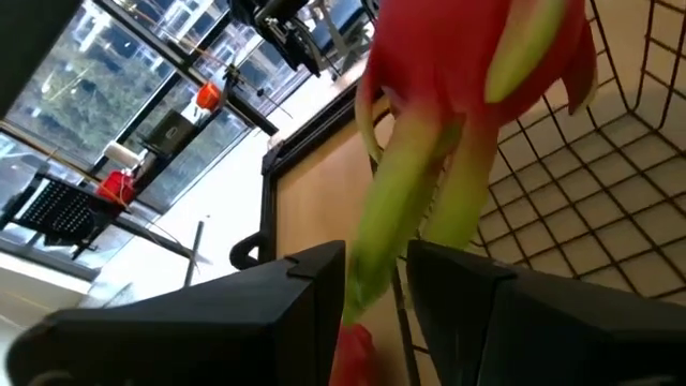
Q: Depth order question: does the spot at column 474, row 316 come after the spot at column 75, row 187 going away from the camera? Return a boolean.
A: False
Q: Which one is less deep in the scene, the spot at column 480, row 325 or the spot at column 54, row 52? Answer in a sentence.
A: In the depth comparison of the spot at column 480, row 325 and the spot at column 54, row 52, the closer one is the spot at column 480, row 325.
Q: Tell me if the spot at column 203, row 203 is nearer to the camera than 4.7 feet. Return a boolean.
A: False
Q: What's the range from the camera to the spot at column 356, row 133? Answer in a sentence.
A: The spot at column 356, row 133 sits 1.9 feet from the camera.
Q: From the camera, how far is the spot at column 208, row 179? Answer in a sentence.
A: In camera coordinates, the spot at column 208, row 179 has a depth of 11.6 feet.
Q: What's the spatial distance between the spot at column 474, row 316 and the spot at column 203, row 203? Answer in a sentence.
A: Measured point to point, the spot at column 474, row 316 and the spot at column 203, row 203 are 11.5 feet apart.
